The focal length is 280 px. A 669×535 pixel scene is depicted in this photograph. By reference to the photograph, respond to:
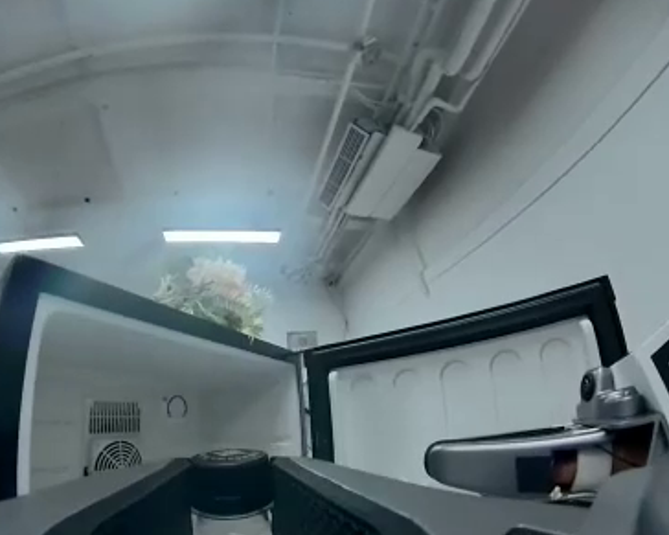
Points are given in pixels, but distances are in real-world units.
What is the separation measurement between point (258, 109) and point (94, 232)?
2663mm

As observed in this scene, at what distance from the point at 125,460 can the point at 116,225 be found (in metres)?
3.715

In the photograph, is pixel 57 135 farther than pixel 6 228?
No

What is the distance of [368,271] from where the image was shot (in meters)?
3.997

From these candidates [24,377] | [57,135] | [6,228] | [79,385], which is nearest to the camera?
[24,377]

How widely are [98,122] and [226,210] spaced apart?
1771 millimetres

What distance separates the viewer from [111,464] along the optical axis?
0.729ft

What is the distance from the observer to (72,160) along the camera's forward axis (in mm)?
1961

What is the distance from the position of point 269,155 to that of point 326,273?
228.9 cm

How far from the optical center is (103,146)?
6.618 feet

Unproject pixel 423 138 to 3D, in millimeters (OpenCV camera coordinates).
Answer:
(749, -1035, 2306)

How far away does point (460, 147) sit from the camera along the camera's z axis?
2566 mm

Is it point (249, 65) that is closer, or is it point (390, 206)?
point (249, 65)

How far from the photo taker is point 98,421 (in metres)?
0.238

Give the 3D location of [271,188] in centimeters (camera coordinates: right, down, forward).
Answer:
(-69.8, -93.9, 320.6)

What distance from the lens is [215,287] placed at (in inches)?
11.35

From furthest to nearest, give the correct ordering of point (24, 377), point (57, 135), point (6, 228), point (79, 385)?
1. point (6, 228)
2. point (57, 135)
3. point (79, 385)
4. point (24, 377)

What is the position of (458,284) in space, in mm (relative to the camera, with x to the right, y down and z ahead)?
(1102, 121, 2539)

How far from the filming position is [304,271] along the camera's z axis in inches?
175.45

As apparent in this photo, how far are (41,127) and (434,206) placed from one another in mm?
3806

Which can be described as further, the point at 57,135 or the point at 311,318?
the point at 311,318

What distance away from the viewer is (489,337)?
0.325 meters

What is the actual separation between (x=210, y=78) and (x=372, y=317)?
3.215 m
